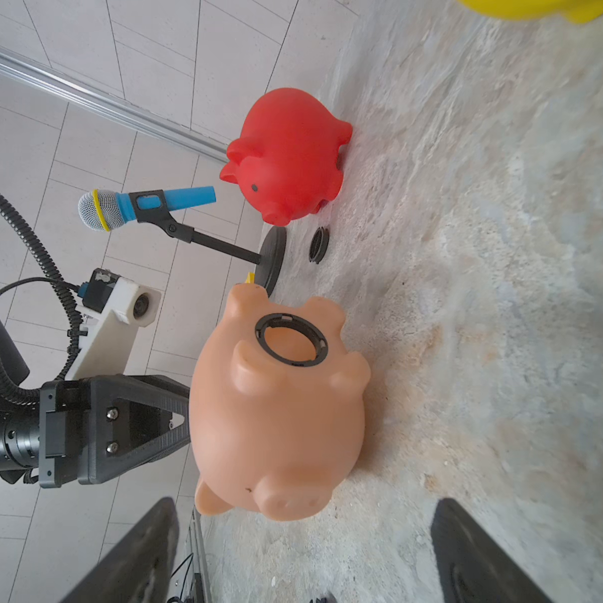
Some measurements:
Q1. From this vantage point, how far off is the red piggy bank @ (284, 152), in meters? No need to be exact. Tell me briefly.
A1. The distance between the lens and the red piggy bank @ (284, 152) is 0.32 meters.

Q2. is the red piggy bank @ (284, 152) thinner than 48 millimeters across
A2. Nope

